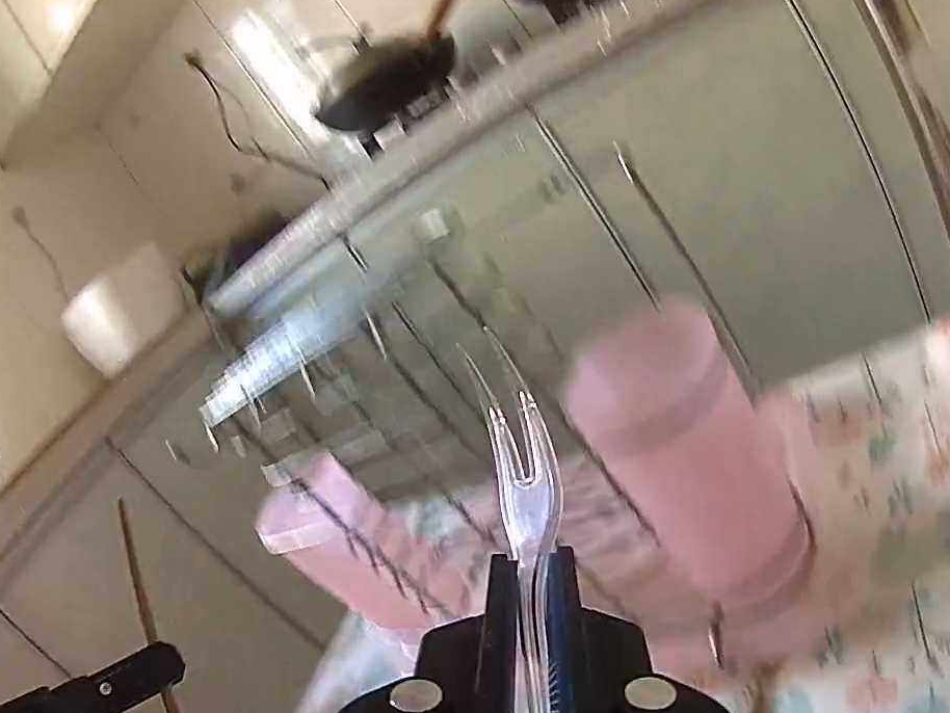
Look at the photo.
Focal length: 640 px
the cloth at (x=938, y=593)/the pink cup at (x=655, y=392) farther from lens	cloth
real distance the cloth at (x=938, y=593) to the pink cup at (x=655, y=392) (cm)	17.3
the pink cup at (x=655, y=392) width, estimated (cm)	5.8
